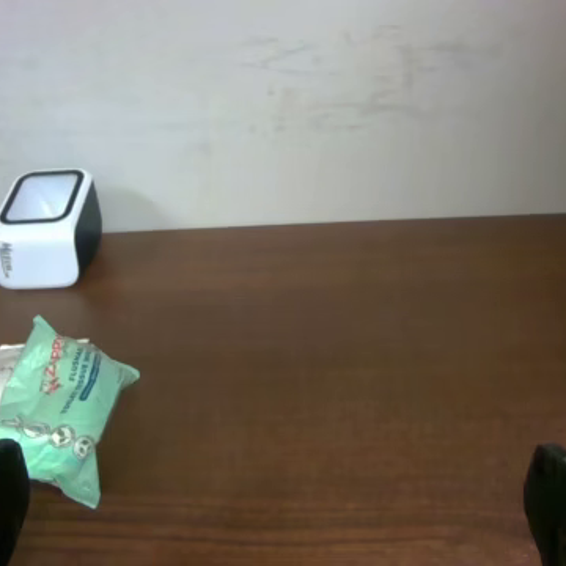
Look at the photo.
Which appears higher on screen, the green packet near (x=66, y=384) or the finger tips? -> the green packet near (x=66, y=384)
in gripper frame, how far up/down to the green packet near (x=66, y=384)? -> down 0.119 m
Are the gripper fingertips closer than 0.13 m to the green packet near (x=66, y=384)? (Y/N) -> N
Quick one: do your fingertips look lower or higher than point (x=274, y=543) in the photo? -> higher
